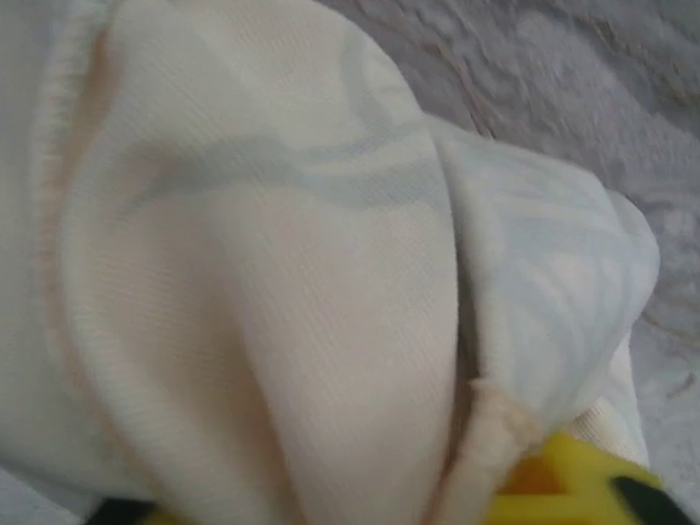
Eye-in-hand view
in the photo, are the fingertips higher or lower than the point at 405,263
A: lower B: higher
A: lower
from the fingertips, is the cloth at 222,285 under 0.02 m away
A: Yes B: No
B: No
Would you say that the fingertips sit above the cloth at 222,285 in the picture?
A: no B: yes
A: no
